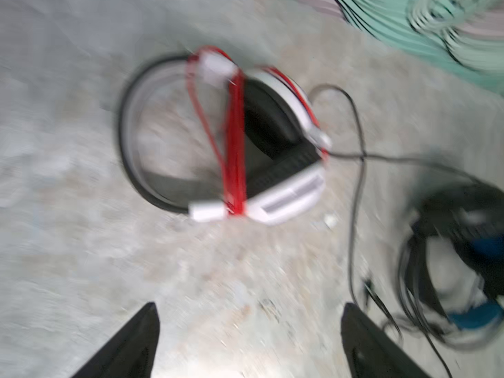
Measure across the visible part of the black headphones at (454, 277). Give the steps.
Actual size ≈ 21.8 cm
Endpoints: (429, 331), (498, 189)
Apparent size = sqrt((498 - 429)^2 + (331 - 189)^2) = 158 px
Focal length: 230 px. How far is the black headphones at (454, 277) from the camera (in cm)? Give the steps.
Distance from the camera = focal length * actual size / apparent size = 230 * 21.8 / 158 = 31.7 cm
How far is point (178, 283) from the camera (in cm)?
25.9
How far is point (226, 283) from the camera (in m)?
0.275
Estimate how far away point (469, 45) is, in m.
0.426
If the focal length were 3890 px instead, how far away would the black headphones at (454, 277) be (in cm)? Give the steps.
Distance from the camera = focal length * actual size / apparent size = 3890 * 21.8 / 158 = 536.7 cm
